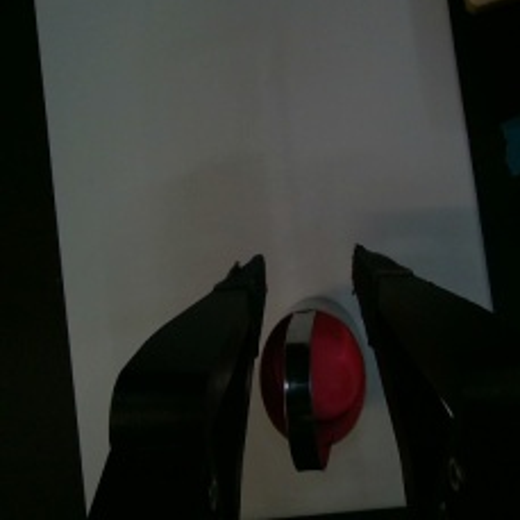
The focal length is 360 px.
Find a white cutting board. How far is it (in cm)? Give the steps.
Pixel: (210, 105)
Endpoints: (60, 220), (471, 178)
Size in the image = √((471 − 60)² + (220 − 178)²) = 413 px
Physical size ≈ 25.5 cm
Distance from the camera = focal length × physical size / size in the image = 360 × 25.5 / 413 = 22.2 cm
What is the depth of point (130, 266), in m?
0.23
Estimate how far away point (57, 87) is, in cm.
23.9
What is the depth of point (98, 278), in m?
0.23
